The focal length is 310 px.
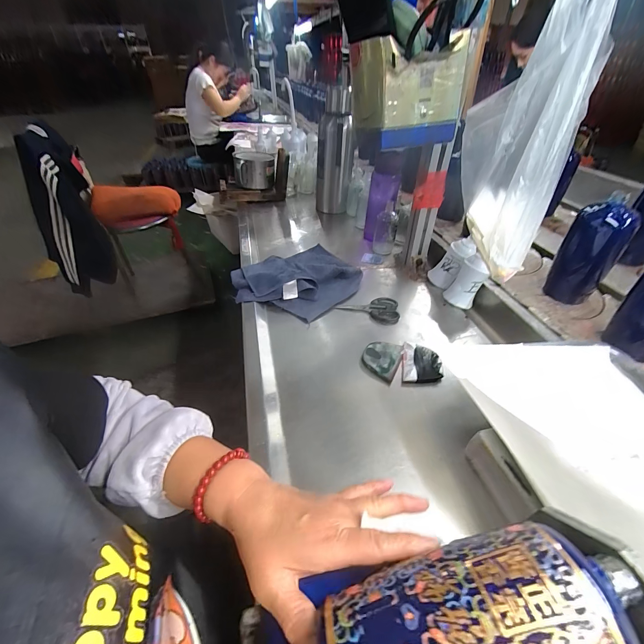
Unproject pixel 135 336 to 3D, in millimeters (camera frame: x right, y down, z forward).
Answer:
(-994, 79, 1640)

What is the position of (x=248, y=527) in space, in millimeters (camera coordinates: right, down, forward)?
(-57, 160, 239)

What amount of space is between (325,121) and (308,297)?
570mm

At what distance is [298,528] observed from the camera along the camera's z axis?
23.3 cm

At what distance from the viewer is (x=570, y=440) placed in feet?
1.16

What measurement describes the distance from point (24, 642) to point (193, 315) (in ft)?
5.20

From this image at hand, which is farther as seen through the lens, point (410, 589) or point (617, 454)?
point (617, 454)

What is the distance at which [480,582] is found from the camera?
0.18 meters

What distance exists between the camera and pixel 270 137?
1517 millimetres

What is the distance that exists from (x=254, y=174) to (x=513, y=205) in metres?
0.87

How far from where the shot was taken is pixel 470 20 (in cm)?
43.6

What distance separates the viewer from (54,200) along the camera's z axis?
3.878 ft

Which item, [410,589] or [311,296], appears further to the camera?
[311,296]

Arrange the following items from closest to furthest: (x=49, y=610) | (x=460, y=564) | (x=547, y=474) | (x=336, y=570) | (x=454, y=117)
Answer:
(x=49, y=610), (x=460, y=564), (x=336, y=570), (x=547, y=474), (x=454, y=117)

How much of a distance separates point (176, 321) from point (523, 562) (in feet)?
5.59

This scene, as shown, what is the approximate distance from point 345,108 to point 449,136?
41.8cm

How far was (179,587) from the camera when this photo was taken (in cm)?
28.9

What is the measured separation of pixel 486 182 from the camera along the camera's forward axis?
0.39 meters

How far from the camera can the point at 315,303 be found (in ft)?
1.98

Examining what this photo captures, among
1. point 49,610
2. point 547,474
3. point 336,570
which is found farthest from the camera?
point 547,474

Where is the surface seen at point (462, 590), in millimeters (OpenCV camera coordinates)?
(80, 153, 175)

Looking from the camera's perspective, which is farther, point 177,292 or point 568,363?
point 177,292

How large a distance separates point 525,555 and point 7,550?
28.0cm
